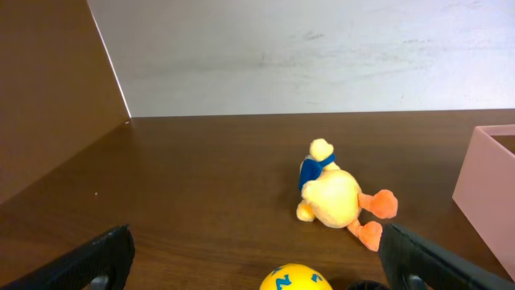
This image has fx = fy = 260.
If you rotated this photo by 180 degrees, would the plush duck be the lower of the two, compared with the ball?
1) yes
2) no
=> 1)
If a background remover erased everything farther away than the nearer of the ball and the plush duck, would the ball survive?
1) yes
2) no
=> 1)
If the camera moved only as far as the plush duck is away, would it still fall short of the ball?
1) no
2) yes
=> 1)
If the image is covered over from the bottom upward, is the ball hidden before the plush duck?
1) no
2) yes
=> 2)
